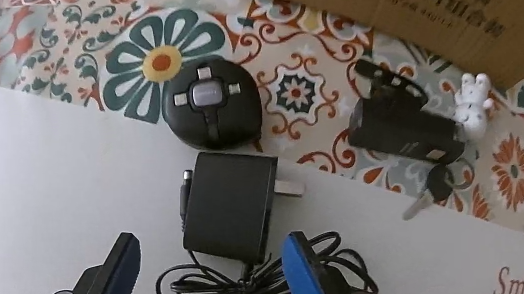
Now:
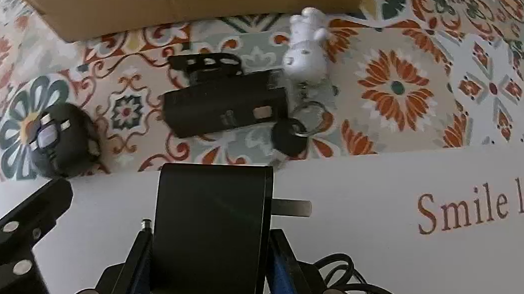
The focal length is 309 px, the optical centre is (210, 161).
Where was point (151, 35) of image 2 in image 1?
[331, 23]
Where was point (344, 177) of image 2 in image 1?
[464, 233]
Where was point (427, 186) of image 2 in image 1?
[508, 261]
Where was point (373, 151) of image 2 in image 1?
[486, 218]
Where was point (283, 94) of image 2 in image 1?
[462, 148]
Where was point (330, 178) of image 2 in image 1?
[455, 230]
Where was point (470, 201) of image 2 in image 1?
out of view
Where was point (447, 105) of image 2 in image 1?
out of view
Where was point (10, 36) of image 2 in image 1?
out of view
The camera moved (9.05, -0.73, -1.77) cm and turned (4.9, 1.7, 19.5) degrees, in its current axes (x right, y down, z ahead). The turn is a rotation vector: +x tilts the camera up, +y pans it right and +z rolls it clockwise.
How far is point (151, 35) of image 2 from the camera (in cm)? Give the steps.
In image 1: (331, 23)
Lens distortion: too large to triangulate
Estimated depth ≈ 21.9 cm
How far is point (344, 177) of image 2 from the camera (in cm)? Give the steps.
In image 1: (464, 233)
Lens distortion: too large to triangulate
Estimated depth ≈ 16.5 cm
